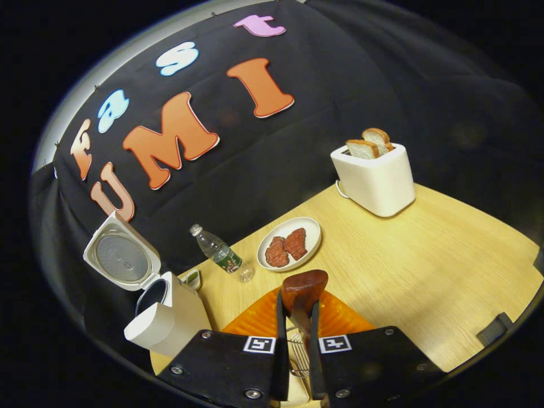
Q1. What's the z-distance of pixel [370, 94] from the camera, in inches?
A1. ~21.5 in.

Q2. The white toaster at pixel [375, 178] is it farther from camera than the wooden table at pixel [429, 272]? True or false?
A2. True.

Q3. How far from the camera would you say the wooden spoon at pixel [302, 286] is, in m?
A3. ~0.093 m.

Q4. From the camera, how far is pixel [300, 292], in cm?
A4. ~9.1 cm.

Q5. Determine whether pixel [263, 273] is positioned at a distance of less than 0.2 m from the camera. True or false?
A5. False.

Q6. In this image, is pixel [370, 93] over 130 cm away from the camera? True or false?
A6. False.

